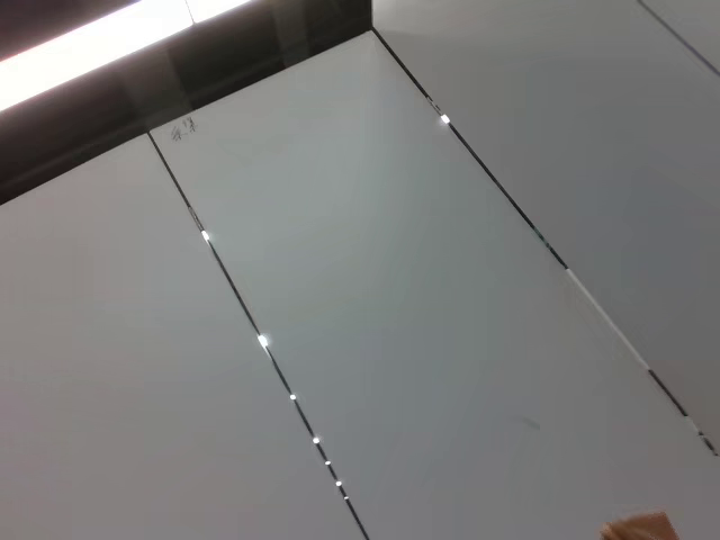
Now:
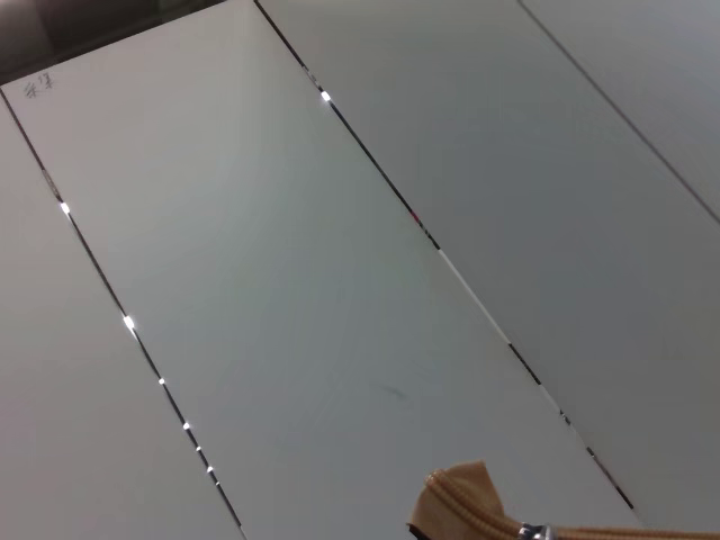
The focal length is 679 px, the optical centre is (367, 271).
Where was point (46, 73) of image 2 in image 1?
[189, 118]
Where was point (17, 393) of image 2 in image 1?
[165, 407]
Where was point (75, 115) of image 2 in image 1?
[215, 150]
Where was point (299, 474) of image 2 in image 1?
[427, 494]
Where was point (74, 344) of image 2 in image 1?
[215, 362]
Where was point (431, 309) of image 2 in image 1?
[558, 330]
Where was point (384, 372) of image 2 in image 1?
[510, 394]
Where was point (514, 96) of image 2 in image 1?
[643, 109]
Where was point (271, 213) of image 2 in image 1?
[394, 235]
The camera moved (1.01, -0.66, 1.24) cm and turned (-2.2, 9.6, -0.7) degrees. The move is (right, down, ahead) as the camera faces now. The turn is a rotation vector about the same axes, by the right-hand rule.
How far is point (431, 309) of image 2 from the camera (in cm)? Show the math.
In image 1: (558, 330)
Lens distortion: small
Corrected for the turn = (558, 330) rotated by (2.2, -9.6, 0.7) degrees = (439, 304)
Parallax in x = 439 - 431 = 8 px, too small to triangulate
Depth ≈ 86.4 cm
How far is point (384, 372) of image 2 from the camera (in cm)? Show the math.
In image 1: (510, 394)
Lens distortion: small
Corrected for the turn = (510, 394) rotated by (2.2, -9.6, 0.7) degrees = (392, 366)
Parallax in x = 392 - 384 = 8 px, too small to triangulate
Depth ≈ 82.8 cm
